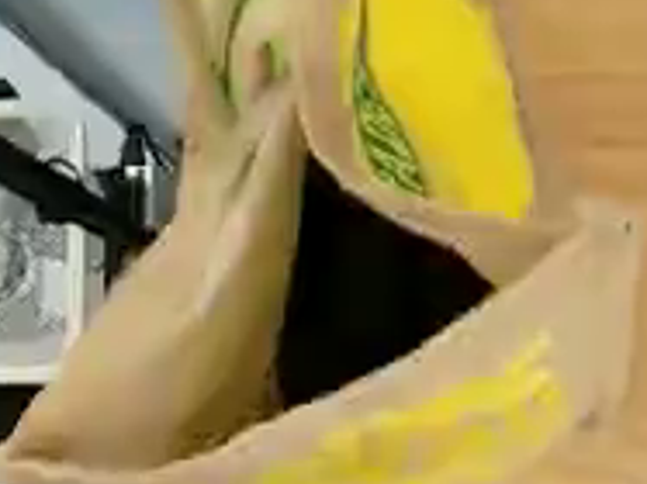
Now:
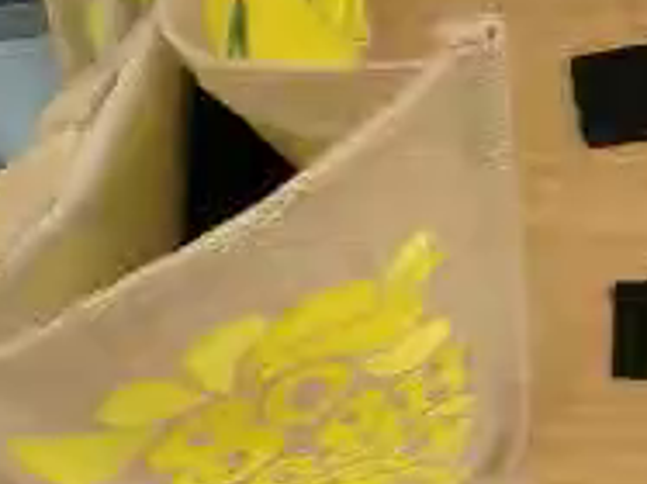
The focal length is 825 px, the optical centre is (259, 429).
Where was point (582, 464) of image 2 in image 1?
out of view
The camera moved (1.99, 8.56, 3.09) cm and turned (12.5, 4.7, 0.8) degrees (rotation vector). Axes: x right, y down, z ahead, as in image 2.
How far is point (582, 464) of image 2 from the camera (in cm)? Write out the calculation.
Match in image 1: out of view, so can't triangulate
Depth ≈ 50.0 cm
